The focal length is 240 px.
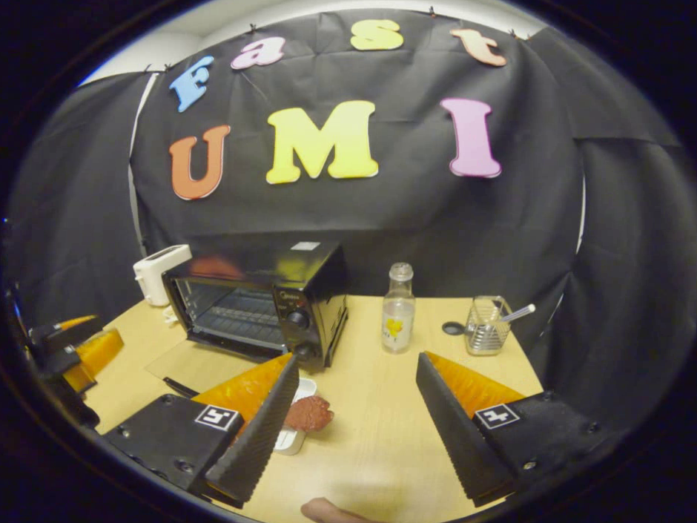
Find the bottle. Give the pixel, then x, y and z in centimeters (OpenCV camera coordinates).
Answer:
(397, 308), at (8.6, 9.4, 39.8)

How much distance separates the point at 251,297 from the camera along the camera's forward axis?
1.940 ft

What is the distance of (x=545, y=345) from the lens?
0.64 meters

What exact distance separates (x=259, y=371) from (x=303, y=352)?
0.858 ft

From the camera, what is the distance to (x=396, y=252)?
2.321 feet

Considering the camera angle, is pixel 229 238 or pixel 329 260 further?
pixel 229 238

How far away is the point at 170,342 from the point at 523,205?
1.10 metres

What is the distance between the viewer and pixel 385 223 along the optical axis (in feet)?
2.25

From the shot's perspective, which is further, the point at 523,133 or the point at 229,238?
the point at 229,238

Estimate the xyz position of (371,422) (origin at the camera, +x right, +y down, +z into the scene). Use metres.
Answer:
(0.033, 0.269, 0.271)

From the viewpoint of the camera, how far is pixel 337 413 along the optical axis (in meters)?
0.29

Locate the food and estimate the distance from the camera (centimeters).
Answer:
(308,412), 22.1 centimeters

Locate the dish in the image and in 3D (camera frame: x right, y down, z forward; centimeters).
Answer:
[294,438], at (-7.0, 24.9, 20.9)

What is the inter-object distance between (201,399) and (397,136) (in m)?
0.75

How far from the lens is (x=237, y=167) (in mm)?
696

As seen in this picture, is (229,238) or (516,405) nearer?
(516,405)

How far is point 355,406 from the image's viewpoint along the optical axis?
307mm

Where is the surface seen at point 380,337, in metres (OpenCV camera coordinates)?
(0.068, 0.187, 0.483)

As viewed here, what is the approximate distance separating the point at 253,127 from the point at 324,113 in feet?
0.84

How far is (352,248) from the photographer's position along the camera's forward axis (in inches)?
28.63

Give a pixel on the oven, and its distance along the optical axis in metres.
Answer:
(263, 305), 0.554 metres
